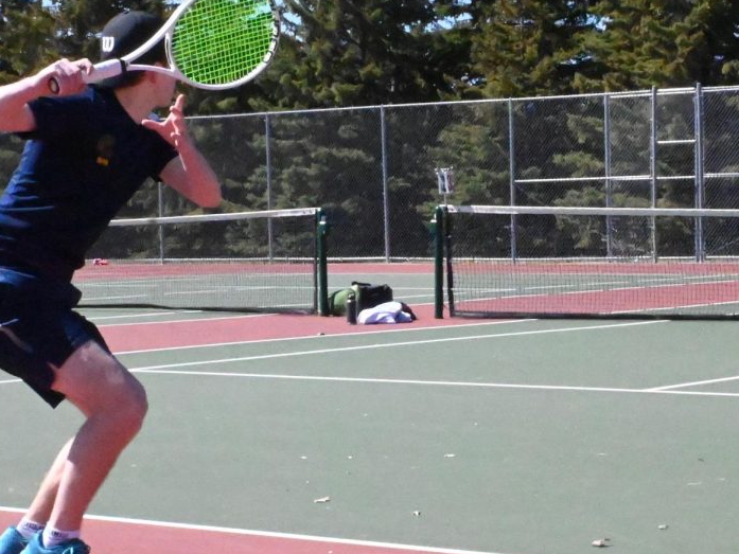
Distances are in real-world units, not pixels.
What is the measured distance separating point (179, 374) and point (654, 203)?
13.7m

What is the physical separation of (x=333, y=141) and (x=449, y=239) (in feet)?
38.7

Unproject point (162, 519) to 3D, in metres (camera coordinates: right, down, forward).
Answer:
(-0.74, 0.87, 6.37)

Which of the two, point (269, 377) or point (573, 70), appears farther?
point (573, 70)

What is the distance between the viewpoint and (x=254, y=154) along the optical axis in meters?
28.8

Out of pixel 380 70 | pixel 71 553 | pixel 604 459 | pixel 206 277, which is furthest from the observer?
pixel 380 70

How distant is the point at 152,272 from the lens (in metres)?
27.3

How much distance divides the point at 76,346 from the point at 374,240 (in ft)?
74.1

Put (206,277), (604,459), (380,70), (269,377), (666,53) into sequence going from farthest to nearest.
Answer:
(380,70) > (666,53) > (206,277) > (269,377) > (604,459)

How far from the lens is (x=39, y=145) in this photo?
4899 mm

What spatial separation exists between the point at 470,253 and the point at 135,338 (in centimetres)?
1180

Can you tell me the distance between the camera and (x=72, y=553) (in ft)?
16.2

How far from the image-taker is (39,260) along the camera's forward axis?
16.1ft

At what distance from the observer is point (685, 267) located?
904 inches

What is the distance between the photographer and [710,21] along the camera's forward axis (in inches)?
1319

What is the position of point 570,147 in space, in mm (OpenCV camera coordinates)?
(2905, -1867, 25279)

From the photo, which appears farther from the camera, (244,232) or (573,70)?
(573,70)

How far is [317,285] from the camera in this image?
669 inches

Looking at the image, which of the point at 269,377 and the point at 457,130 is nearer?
the point at 269,377

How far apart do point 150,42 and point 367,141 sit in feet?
74.3

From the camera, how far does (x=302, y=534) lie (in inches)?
238

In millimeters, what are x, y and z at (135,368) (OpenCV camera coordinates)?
(-1601, 624, 12129)

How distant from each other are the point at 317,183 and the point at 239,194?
180 cm
